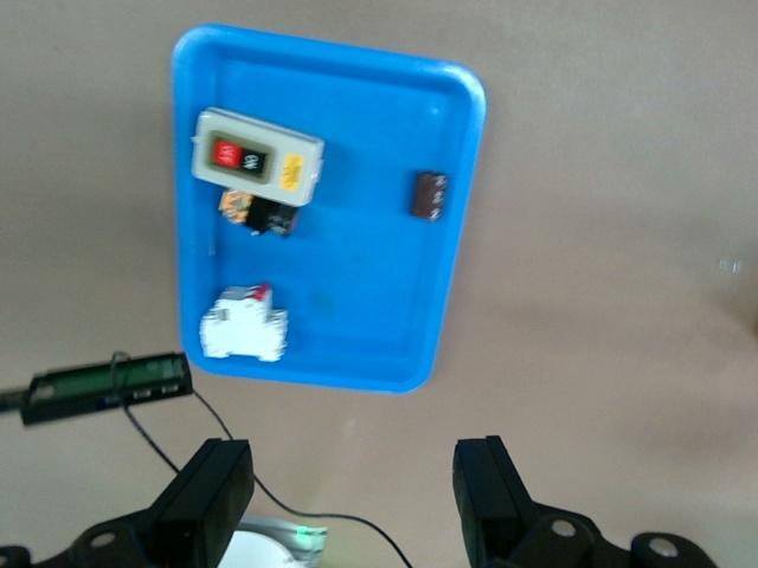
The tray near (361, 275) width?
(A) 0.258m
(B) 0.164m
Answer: A
